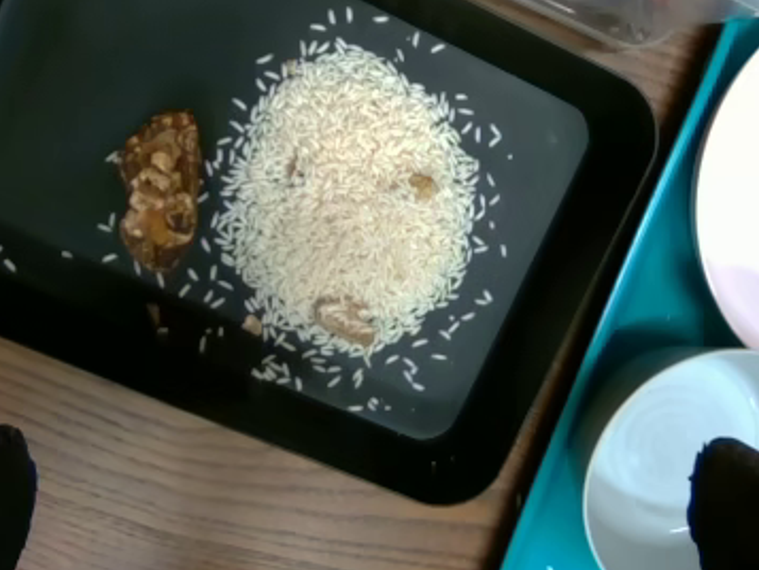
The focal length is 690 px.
Suppose the light small cup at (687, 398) is rotated so it points at the rice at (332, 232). Does it then point left or right in the camera's view? Left
Which sits closer to the frame's left border: the light small cup or the rice? The rice
Sweeping your gaze up the frame from its lower edge, which would you notice first, the light small cup or the rice? The light small cup
